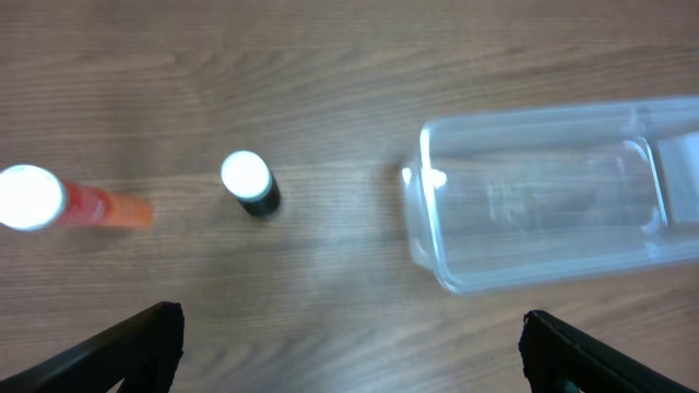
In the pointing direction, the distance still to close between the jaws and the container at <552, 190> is 27.5cm.
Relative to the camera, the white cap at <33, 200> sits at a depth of 19.2cm.
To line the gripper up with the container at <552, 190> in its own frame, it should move 21.7cm to the right and 8.8cm down.
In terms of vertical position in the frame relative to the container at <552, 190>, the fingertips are further down.
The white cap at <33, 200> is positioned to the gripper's left.
